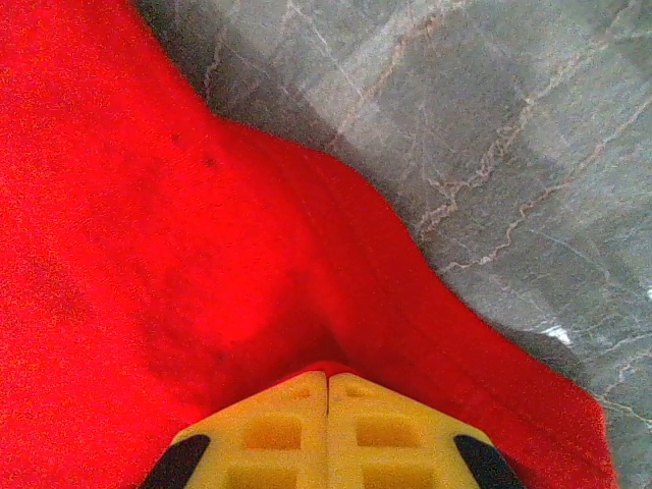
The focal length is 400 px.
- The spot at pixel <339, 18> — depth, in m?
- 0.088 metres
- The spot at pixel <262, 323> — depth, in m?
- 0.110 metres
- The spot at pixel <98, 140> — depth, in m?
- 0.103 metres
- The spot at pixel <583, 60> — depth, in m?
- 0.079 metres
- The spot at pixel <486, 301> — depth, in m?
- 0.104 metres
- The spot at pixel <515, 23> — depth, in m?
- 0.079 metres
